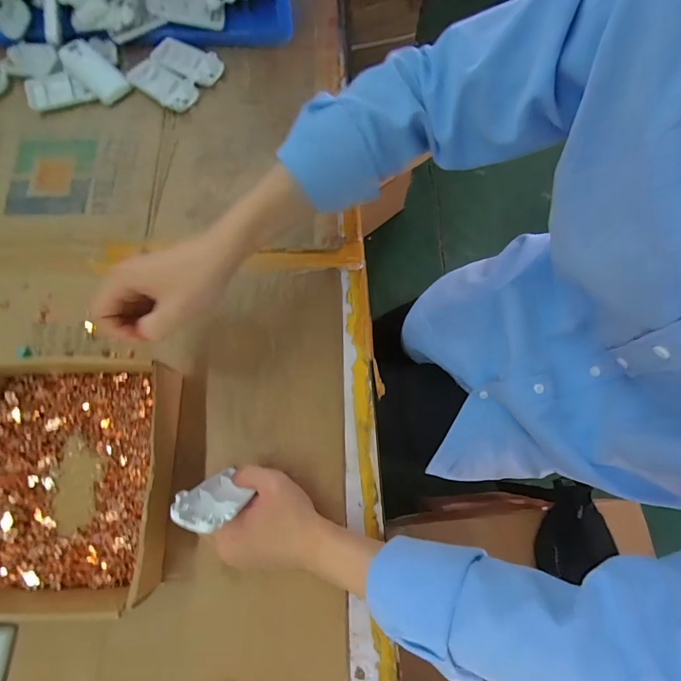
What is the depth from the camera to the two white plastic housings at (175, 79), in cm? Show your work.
Opposite edges: (157, 103), (211, 51)
Physical span across the view ≈ 10.1 cm
Apparent span = √((211 − 157)² + (103 − 51)²) = 75 px
Focal length ≈ 390 px
Depth = focal length × physical span ÷ apparent span = 390 × 10.1 ÷ 75 = 52.5 cm
